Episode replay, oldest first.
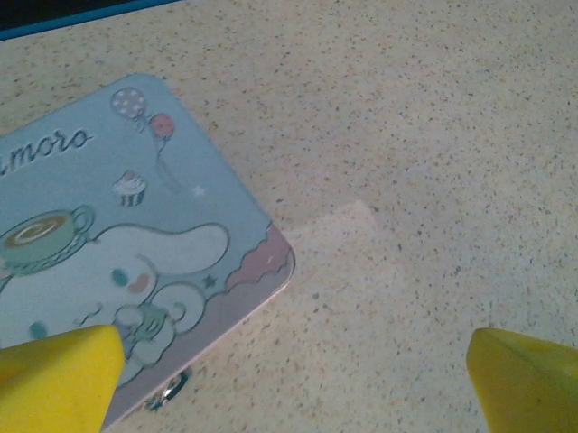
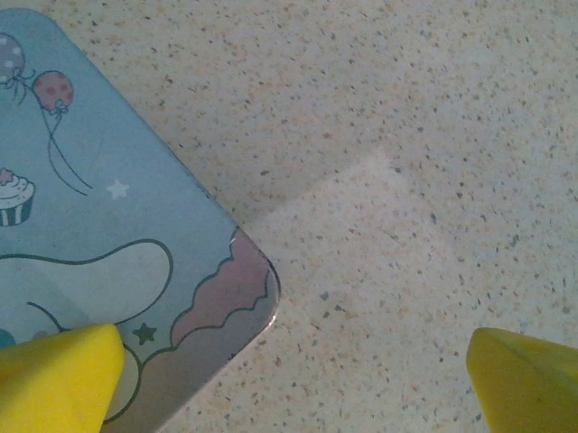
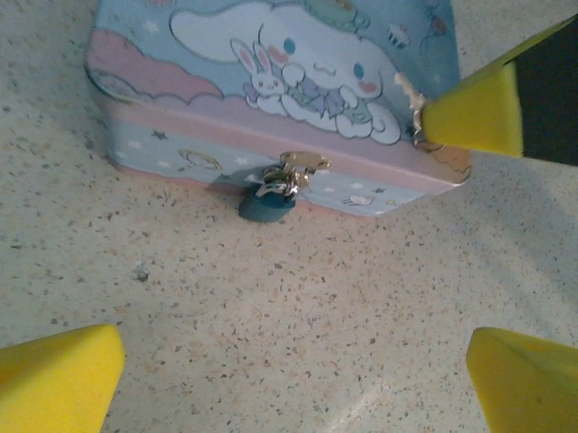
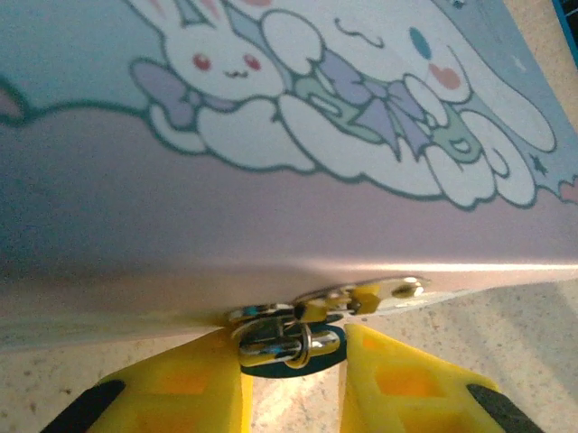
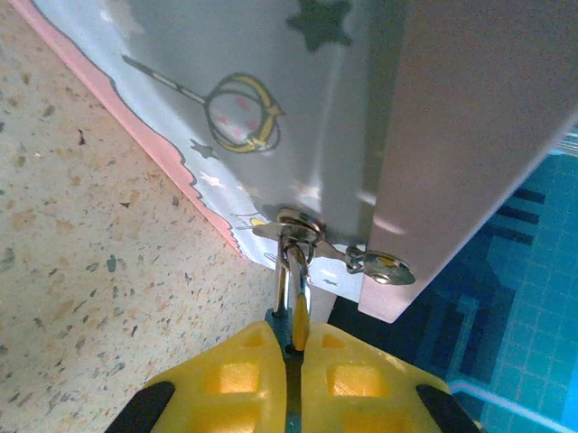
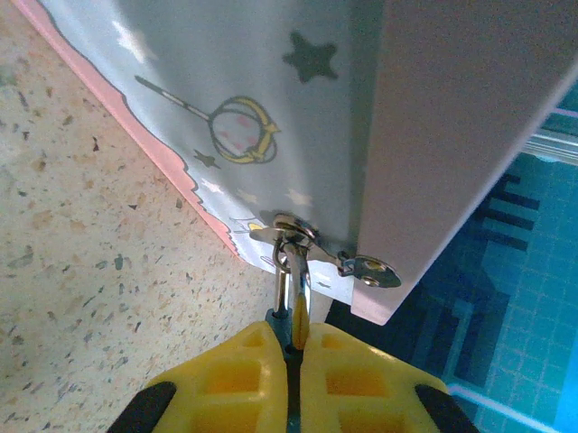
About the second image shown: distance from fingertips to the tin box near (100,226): 6.3 cm.
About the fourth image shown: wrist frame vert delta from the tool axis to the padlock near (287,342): Up by 1.7 cm.
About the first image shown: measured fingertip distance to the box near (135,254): 8.9 cm.
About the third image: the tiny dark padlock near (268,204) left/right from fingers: Left by 1.3 cm.
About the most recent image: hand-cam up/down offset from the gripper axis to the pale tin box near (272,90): Up by 6.6 cm.
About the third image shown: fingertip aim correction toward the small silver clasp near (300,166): Right by 0.2 cm, up by 2.1 cm.
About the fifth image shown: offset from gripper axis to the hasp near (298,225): Right by 0.1 cm, up by 3.3 cm.
